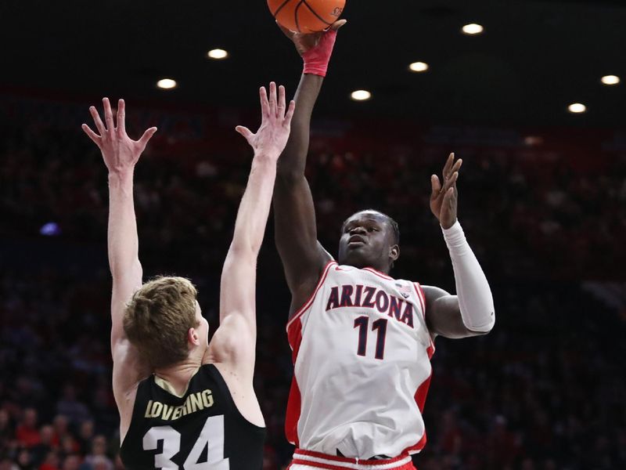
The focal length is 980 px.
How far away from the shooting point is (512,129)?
1733cm

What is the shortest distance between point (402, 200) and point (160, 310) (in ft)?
45.4

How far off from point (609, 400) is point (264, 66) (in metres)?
7.78

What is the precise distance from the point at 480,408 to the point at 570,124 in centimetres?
544

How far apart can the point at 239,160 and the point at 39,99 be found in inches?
132

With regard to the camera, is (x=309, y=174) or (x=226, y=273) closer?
(x=226, y=273)

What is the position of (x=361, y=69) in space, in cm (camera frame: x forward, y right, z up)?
(1427, 70, 241)

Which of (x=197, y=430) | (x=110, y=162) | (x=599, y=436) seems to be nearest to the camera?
(x=197, y=430)

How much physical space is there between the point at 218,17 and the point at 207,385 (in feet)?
32.1

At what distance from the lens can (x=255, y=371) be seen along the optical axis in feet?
47.2

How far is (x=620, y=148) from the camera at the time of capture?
17.5 metres

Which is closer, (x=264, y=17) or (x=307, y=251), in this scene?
(x=307, y=251)

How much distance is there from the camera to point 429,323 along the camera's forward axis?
4.69 metres

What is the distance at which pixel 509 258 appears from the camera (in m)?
16.3

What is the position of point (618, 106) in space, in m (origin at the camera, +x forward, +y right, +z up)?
(15.96, 4.97, 2.09)

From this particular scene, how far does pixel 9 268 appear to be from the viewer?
1466 centimetres

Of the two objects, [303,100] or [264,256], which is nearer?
[303,100]

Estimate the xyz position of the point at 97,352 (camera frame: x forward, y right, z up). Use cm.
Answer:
(1379, -303, -166)

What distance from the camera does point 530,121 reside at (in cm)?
1703

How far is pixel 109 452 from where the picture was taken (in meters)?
11.5

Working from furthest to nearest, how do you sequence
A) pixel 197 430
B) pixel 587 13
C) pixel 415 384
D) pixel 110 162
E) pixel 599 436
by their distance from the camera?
pixel 599 436
pixel 587 13
pixel 415 384
pixel 110 162
pixel 197 430

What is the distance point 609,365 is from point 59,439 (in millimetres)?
9636

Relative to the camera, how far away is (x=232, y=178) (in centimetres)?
1633
